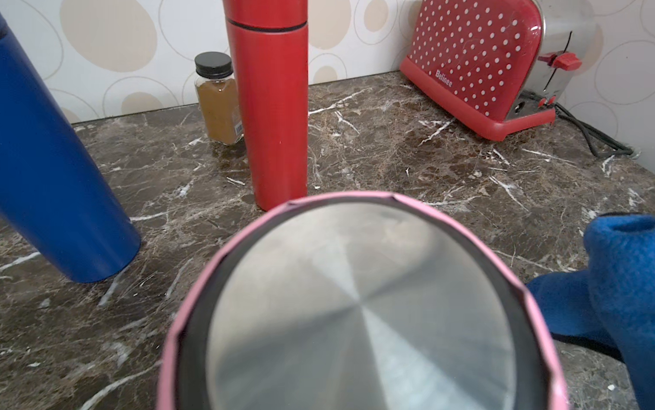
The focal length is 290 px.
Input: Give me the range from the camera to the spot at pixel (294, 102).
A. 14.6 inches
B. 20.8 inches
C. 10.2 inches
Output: C
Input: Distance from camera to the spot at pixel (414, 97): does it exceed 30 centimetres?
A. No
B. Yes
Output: B
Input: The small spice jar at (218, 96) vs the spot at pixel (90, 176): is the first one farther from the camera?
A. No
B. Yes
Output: B
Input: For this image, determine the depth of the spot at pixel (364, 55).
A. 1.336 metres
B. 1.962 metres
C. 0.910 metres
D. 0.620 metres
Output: D
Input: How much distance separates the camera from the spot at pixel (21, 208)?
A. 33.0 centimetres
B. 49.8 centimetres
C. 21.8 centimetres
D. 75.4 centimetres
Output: C
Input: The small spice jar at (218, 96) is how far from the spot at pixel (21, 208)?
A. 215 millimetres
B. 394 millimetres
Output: A
